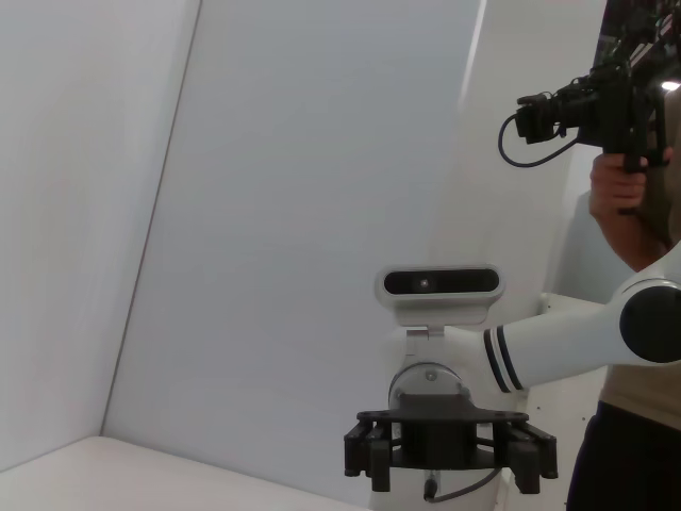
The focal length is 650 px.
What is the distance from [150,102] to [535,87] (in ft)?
4.282

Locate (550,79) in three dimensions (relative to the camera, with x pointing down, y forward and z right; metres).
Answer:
(-0.504, 1.835, 0.609)

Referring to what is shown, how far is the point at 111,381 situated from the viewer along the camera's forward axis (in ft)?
2.945

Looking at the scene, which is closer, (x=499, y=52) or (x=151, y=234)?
(x=151, y=234)

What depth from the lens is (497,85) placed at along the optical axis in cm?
185.0

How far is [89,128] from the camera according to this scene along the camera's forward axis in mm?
727

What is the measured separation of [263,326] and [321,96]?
32.7 cm

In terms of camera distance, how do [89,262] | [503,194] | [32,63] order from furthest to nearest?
1. [503,194]
2. [89,262]
3. [32,63]

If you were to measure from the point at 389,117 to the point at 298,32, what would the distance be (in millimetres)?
179

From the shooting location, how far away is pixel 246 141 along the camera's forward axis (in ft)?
2.976

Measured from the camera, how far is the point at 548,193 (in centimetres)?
181.3

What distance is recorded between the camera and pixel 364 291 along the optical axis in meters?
0.865

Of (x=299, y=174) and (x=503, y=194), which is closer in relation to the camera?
(x=299, y=174)

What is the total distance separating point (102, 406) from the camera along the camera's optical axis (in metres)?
0.888

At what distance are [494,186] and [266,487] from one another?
1231mm

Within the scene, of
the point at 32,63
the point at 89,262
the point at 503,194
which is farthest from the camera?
the point at 503,194

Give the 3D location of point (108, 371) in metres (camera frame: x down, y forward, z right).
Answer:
(0.152, 0.883, -0.305)

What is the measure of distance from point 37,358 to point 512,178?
141.8cm

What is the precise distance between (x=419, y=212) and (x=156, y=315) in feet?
1.278

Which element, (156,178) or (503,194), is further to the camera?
(503,194)

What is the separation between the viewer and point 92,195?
2.486ft

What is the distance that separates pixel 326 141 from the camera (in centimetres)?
89.1

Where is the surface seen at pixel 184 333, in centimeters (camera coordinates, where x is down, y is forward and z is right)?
(10.4, 89.7, -20.6)
